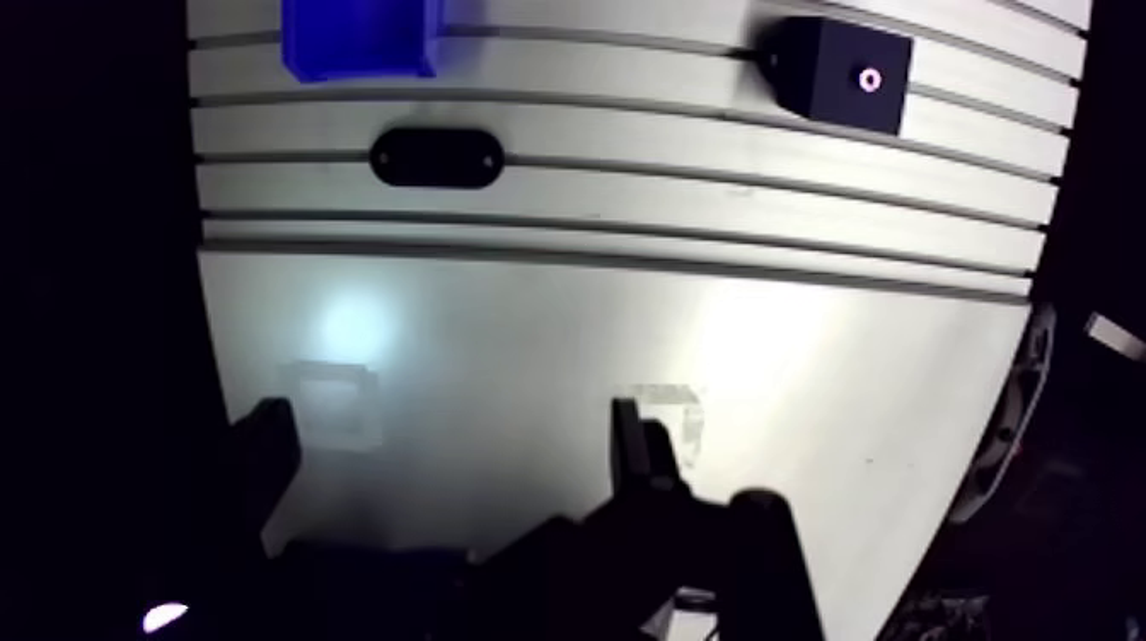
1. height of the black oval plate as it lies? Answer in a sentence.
Its top is 0.018 m up.
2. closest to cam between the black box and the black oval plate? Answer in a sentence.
That would be the black box.
